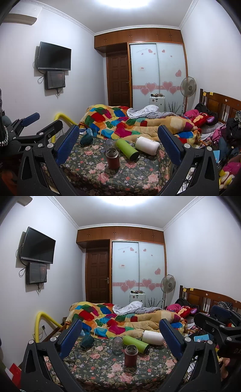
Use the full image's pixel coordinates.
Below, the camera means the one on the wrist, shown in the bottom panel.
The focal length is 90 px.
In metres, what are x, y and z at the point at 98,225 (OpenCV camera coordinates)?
(-0.648, -1.931, 2.100)

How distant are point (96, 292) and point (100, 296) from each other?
8.27 inches

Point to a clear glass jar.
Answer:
[117,345]

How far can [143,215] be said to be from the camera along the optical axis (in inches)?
63.29

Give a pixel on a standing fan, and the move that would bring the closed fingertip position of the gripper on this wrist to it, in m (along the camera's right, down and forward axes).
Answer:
(168, 285), offset (1.064, -0.212, 1.761)

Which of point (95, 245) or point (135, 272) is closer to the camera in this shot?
point (135, 272)

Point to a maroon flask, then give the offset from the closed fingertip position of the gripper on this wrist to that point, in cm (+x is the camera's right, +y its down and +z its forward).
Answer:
(130, 355), offset (4.2, 23.0, 19.6)

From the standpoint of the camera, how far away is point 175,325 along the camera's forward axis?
806 mm

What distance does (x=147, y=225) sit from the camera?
2.061 m

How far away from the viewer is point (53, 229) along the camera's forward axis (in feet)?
3.507

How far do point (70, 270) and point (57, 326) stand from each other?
141.1cm

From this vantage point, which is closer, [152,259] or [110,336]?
[110,336]

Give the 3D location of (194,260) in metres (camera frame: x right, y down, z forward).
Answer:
(1.307, -0.578, 1.171)

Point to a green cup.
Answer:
(135, 344)

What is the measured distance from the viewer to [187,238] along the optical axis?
1.214m

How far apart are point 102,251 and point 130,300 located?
1927mm

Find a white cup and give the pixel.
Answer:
[152,337]

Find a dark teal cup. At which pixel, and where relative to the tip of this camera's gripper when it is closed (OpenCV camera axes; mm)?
[87, 342], offset (-199, 258, 343)

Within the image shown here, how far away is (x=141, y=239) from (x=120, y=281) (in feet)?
4.314

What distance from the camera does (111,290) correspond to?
2.443m

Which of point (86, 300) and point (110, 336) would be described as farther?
point (86, 300)

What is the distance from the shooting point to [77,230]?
82.59 inches

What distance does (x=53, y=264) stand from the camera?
1.332m
